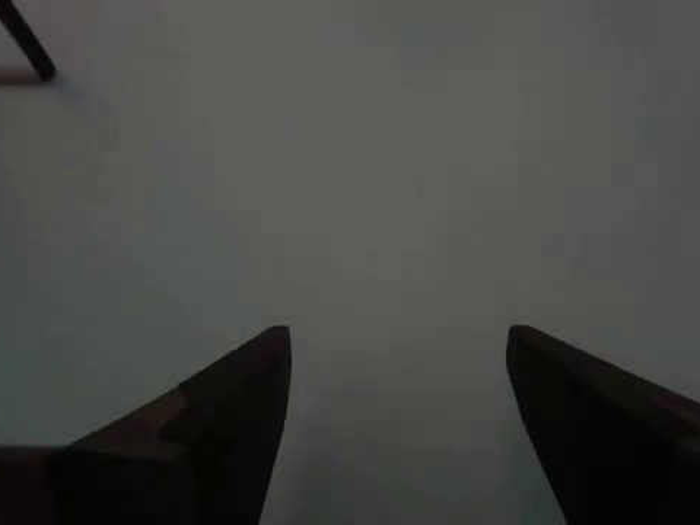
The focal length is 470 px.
**Question:** Give the depth of pixel [193, 330] relative to the camera. Measure in inches.
**Answer:** about 6.0 in

**Question:** please estimate depth for pixel [627, 114]
Measure in inches.
**Answer:** about 6.9 in

**Question:** How far is pixel [627, 114] to pixel [461, 223]? Measure in inches.
**Answer:** about 3.2 in

**Question:** Which has the larger depth value, pixel [210, 419] or pixel [620, 363]?
**Answer:** pixel [620, 363]

**Question:** What's the depth to pixel [25, 404]? Measure in inches.
**Answer:** about 5.7 in

